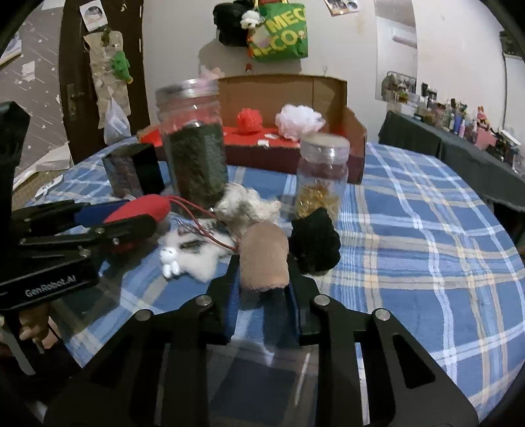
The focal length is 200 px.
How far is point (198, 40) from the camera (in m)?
1.023
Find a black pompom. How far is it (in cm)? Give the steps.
Position in the image: (314, 241)
Edge pixels: (301, 217), (328, 271)
Span in pixels = √((328 - 301)² + (271 - 217)²) = 60 px
True span ≈ 4.2 cm
Distance from the camera = focal length × true span / span in pixels = 200 × 4.2 / 60 = 14.0 cm
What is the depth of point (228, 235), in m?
0.163
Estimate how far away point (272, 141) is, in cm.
38.4
